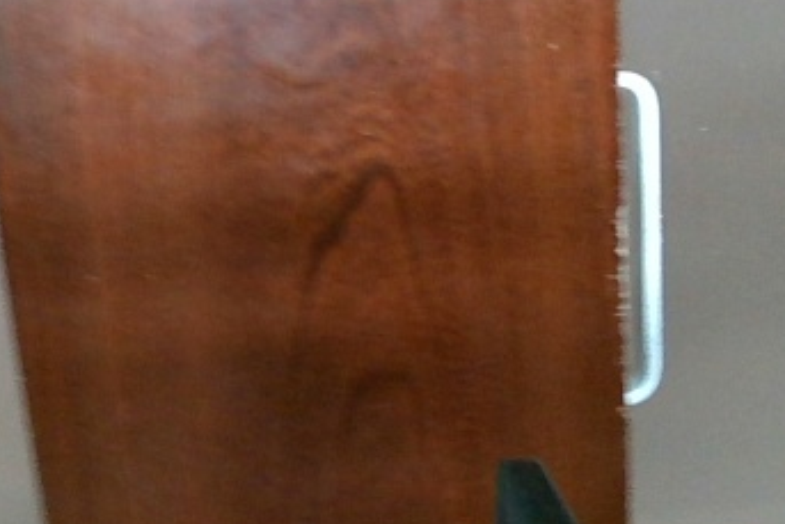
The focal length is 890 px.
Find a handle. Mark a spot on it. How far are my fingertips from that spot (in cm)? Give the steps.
Where the fingertips would meet: pixel (235, 496), depth ~ 16.4 cm
Handle: pixel (646, 236), depth ~ 57.7 cm
Forward = object depth - fingertip depth = 57.7 - 16.4 = 41.3 cm
Right of the fingertips ~ 24.2 cm
Down from the fingertips ~ -1.3 cm
Total distance = sqrt(forward**2 + right**2 + down**2) = sqrt(41.3**2 + 24.2**2 + (-1.3)**2) = 47.9 cm
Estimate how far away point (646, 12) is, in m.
0.55
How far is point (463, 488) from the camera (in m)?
0.38
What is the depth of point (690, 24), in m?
0.55
